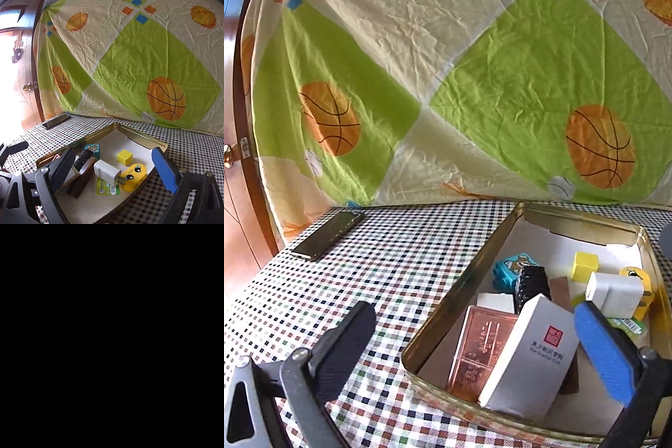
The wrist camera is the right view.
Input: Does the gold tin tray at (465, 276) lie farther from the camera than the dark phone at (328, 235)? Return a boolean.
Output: false
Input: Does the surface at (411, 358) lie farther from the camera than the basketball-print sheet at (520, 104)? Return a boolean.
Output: false
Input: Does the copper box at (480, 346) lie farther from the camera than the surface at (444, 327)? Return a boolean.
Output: false
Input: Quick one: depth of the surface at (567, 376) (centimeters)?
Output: 13.8 cm
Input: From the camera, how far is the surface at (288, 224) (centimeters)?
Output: 49.7 cm
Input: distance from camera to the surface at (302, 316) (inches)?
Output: 9.1 in
